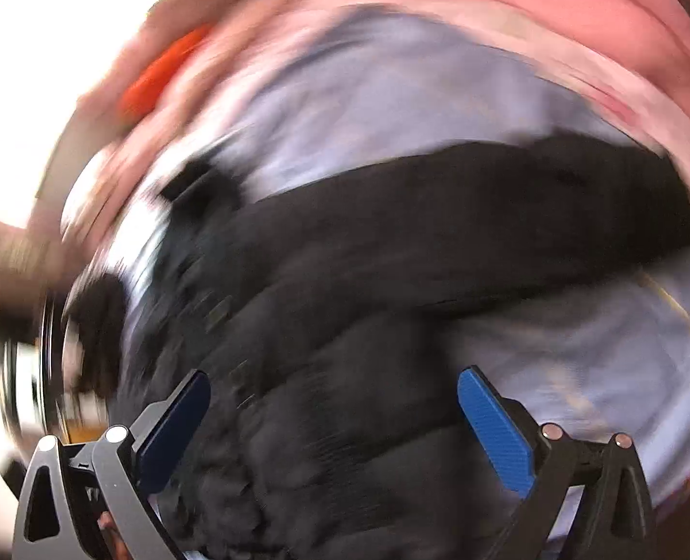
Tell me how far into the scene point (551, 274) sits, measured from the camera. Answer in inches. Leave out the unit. 7.5
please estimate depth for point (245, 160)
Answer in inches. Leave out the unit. 19.0
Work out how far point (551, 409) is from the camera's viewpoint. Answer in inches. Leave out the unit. 7.0
